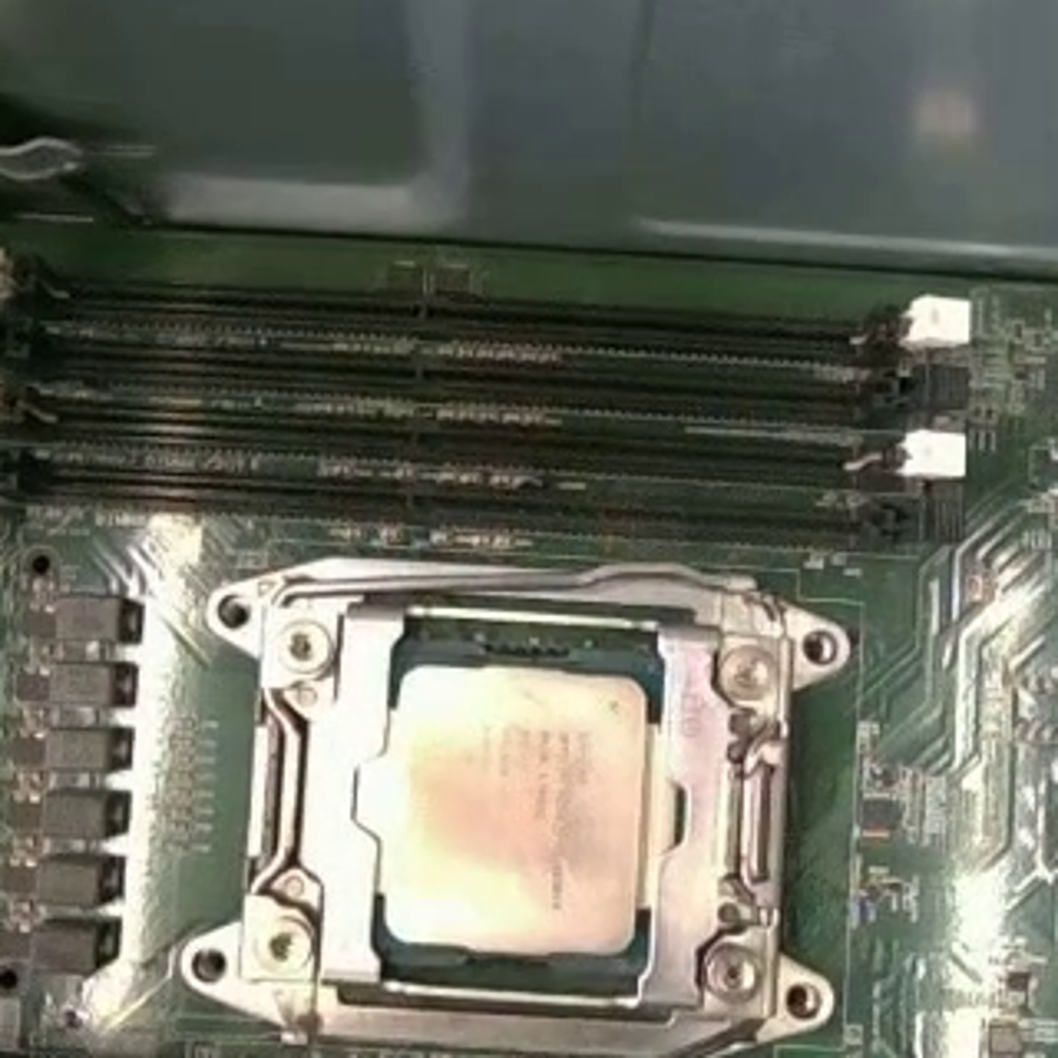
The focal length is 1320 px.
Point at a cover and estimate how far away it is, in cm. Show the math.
Pixel: (292, 808)
Endpoints: (502, 1057), (521, 568)
Size in the image = √((521 - 502)² + (1057 - 568)²) = 489 px
True size ≈ 7.7 cm
Depth = focal length · true size / size in the image = 1320 · 7.7 / 489 = 20.8 cm
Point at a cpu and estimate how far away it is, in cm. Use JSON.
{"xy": [520, 801], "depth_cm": 20.1}
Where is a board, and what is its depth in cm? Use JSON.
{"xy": [1049, 808], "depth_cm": 21.0}
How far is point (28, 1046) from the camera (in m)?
0.206
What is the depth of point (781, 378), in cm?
21.1
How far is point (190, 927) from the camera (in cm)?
20.7
